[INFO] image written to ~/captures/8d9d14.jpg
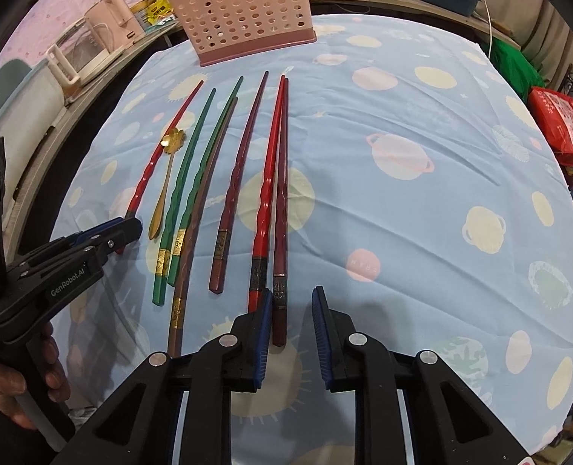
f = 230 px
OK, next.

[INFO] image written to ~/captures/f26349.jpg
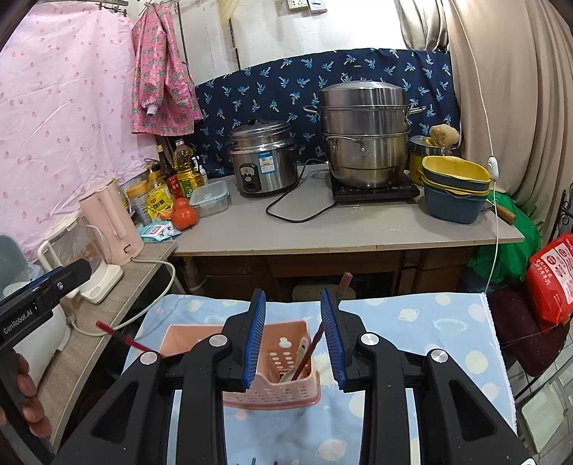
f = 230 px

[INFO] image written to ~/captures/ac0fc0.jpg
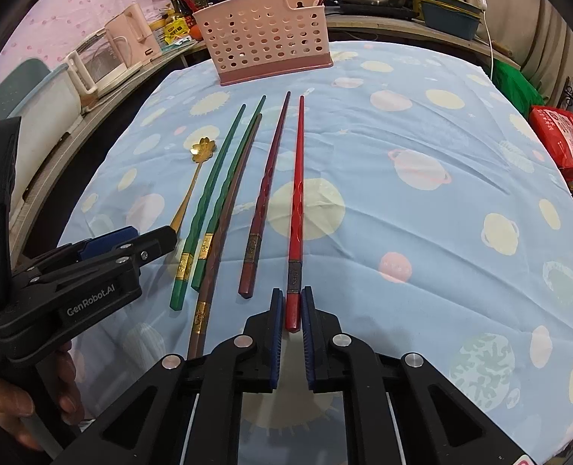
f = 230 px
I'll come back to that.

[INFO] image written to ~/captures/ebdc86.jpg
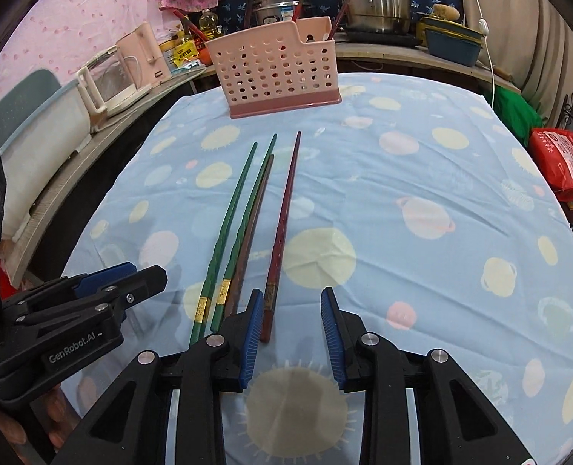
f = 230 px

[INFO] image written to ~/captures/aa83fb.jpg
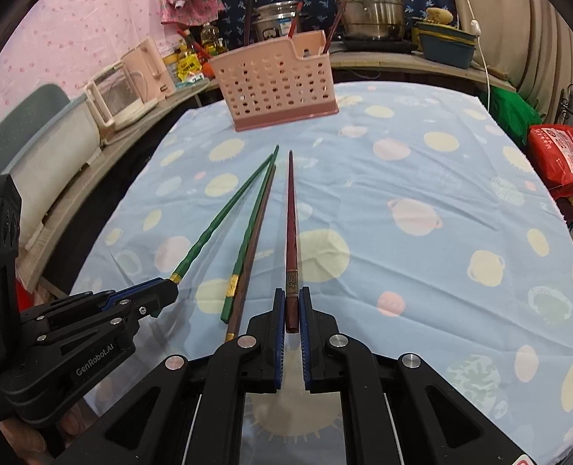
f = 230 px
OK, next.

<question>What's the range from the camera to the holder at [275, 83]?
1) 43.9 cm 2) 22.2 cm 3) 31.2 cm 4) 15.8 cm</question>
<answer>3) 31.2 cm</answer>
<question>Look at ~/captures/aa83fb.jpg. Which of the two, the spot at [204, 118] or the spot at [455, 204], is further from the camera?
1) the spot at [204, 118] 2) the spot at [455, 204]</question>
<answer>1) the spot at [204, 118]</answer>
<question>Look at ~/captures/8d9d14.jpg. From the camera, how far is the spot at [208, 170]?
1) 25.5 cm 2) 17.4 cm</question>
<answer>2) 17.4 cm</answer>
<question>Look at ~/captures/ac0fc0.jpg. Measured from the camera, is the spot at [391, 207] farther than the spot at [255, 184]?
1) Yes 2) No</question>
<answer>2) No</answer>
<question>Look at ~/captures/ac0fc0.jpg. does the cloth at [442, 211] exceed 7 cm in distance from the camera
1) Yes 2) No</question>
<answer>1) Yes</answer>
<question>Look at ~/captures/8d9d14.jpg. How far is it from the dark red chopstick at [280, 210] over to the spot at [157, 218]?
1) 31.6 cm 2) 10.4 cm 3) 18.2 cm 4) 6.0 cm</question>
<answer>2) 10.4 cm</answer>
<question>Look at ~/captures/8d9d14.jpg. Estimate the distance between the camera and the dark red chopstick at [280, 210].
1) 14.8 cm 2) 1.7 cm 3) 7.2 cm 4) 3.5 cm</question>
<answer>1) 14.8 cm</answer>
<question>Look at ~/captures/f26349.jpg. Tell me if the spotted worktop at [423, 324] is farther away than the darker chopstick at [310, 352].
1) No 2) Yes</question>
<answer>2) Yes</answer>
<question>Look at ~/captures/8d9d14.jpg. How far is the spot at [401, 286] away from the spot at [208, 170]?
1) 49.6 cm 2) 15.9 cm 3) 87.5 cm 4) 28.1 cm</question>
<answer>2) 15.9 cm</answer>
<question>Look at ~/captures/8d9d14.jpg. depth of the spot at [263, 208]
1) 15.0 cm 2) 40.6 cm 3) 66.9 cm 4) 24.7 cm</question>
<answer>1) 15.0 cm</answer>
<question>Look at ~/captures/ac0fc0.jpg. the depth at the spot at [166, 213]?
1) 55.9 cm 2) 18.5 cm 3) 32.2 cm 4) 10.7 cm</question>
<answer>2) 18.5 cm</answer>
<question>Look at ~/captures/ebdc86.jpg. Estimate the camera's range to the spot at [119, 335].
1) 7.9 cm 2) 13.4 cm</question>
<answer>1) 7.9 cm</answer>
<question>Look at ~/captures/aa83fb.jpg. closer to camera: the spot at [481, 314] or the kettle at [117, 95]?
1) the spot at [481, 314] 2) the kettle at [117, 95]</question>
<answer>1) the spot at [481, 314]</answer>
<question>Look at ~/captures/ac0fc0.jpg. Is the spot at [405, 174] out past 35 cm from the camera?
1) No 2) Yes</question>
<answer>1) No</answer>
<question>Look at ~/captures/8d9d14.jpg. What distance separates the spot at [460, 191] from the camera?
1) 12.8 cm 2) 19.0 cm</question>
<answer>1) 12.8 cm</answer>
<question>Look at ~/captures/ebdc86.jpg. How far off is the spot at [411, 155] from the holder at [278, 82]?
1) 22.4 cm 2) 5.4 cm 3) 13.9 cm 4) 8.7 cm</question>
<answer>1) 22.4 cm</answer>
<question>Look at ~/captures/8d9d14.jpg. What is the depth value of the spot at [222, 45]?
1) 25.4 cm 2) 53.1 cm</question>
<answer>1) 25.4 cm</answer>
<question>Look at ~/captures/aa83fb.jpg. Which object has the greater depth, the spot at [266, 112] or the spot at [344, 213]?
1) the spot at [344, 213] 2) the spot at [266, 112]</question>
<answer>2) the spot at [266, 112]</answer>
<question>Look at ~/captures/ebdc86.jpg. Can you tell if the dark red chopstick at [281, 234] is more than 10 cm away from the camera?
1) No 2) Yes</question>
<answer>2) Yes</answer>
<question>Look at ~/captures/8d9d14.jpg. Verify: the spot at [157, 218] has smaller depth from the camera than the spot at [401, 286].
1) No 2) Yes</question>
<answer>1) No</answer>
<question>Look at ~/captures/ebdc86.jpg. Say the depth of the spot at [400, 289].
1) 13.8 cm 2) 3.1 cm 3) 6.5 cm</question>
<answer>1) 13.8 cm</answer>
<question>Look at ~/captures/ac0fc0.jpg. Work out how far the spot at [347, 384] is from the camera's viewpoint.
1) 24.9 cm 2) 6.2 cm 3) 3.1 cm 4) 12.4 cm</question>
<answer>2) 6.2 cm</answer>
